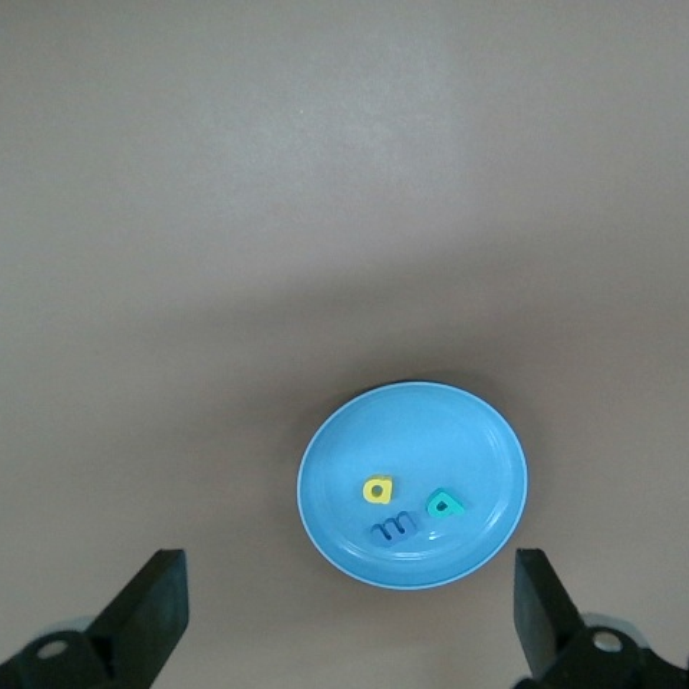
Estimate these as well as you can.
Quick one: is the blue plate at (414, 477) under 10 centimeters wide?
No
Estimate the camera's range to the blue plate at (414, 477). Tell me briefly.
From where the picture was taken, the blue plate at (414, 477) is about 49 centimeters away.
